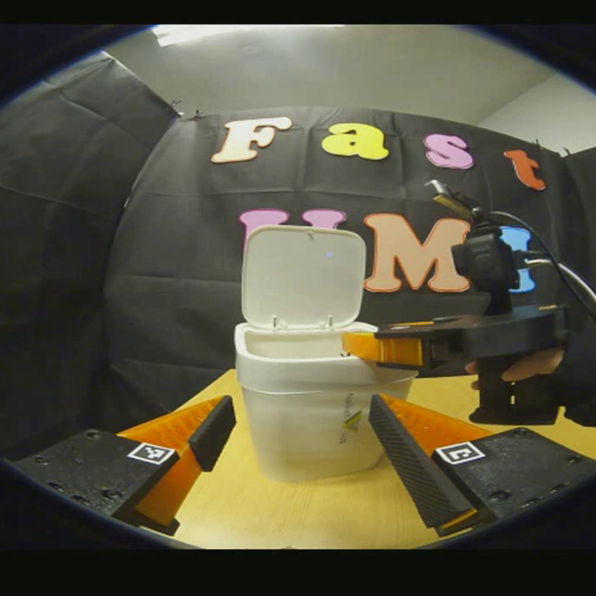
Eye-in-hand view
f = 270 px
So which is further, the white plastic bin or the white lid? The white lid
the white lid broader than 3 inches Yes
